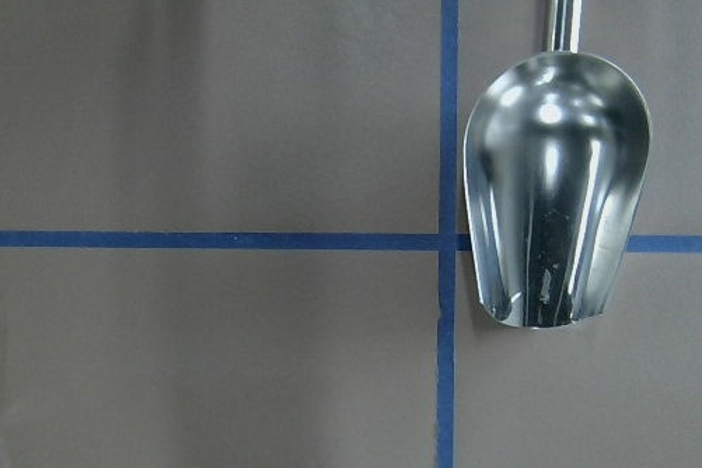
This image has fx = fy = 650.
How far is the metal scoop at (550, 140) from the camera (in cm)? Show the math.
True size ≈ 9.5 cm
Opposite edges: (465, 140), (649, 140)
Apparent size = 649 - 465 = 184 px
Distance from the camera = focal length · true size / apparent size = 650 · 9.5 / 184 = 33.6 cm
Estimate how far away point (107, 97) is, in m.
0.401
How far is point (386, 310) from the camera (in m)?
0.385
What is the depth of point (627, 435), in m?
0.372
